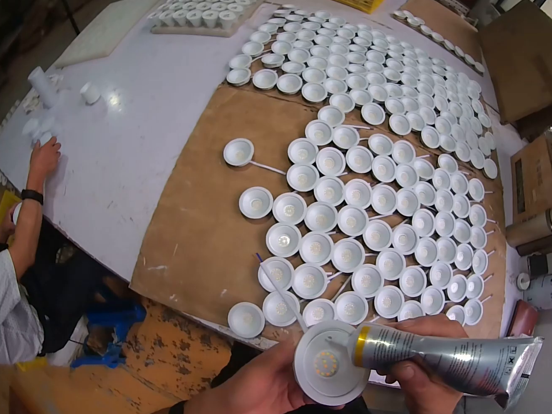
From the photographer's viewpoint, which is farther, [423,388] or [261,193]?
[261,193]

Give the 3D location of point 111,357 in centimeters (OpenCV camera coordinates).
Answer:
(-82.4, 70.5, 90.1)

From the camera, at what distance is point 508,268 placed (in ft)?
1.895

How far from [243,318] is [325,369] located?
32.0 centimetres

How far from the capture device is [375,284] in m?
0.516

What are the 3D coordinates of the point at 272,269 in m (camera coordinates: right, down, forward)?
(-0.008, 0.126, 0.516)

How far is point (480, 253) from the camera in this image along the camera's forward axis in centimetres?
55.0

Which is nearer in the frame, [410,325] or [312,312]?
[410,325]

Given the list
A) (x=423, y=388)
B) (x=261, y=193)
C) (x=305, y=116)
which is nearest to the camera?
(x=423, y=388)

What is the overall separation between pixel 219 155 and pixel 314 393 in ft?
1.841

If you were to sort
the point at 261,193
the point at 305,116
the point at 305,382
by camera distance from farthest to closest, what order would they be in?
1. the point at 305,116
2. the point at 261,193
3. the point at 305,382

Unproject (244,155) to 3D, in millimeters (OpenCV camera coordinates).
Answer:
(-73, -122, 593)

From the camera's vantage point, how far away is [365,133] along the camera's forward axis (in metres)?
0.693

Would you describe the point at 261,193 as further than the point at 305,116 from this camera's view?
No

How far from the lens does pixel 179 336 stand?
1.140 metres

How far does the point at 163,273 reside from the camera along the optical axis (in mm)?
514

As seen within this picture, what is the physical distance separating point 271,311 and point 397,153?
20.62 inches

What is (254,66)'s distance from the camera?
730 mm

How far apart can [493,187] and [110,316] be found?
166.8 centimetres

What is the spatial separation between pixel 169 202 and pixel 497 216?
1.002 meters

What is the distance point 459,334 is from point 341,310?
385 mm

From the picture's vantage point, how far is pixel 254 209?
56.0 cm

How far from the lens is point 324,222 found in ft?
1.815
